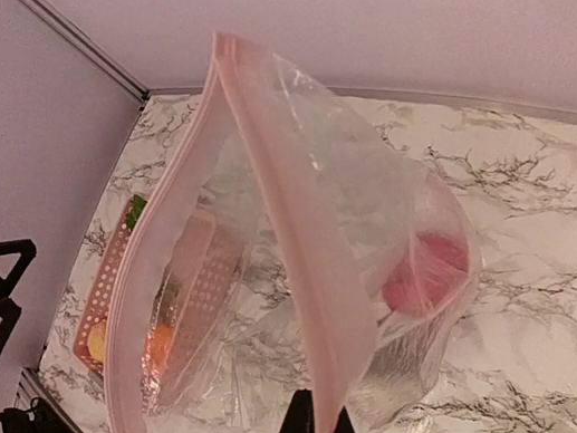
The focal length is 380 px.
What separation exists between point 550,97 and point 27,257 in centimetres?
63.0

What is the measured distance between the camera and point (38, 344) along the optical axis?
2.476ft

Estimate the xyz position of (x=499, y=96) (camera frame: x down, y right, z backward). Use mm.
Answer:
(-165, 290, -458)

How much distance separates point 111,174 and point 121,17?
13.82 inches

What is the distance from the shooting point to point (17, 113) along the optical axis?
25.19 inches

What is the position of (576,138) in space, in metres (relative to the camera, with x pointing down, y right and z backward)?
(-0.098, 0.368, -0.390)

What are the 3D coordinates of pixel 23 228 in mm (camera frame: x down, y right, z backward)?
(28, -568, -693)

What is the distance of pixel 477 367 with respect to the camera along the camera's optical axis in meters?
0.364

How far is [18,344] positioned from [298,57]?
85.8 centimetres

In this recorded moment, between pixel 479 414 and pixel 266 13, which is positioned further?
pixel 266 13

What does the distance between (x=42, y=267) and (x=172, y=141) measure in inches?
16.55

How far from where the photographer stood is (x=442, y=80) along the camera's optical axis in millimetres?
489

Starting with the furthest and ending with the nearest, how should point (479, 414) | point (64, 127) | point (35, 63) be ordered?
1. point (64, 127)
2. point (35, 63)
3. point (479, 414)

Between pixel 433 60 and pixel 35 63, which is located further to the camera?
pixel 35 63

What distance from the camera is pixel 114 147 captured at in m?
0.840

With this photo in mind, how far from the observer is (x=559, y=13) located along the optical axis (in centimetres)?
29.5

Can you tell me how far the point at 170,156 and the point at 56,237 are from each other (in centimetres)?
34.4

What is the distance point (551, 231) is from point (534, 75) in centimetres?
19.8

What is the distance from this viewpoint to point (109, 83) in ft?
2.671

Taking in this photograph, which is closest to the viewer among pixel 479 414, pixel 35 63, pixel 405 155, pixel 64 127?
pixel 479 414

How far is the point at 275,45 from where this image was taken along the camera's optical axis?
21.96 inches

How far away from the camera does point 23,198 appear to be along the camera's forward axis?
2.245 feet

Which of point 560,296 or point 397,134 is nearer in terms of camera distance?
point 560,296
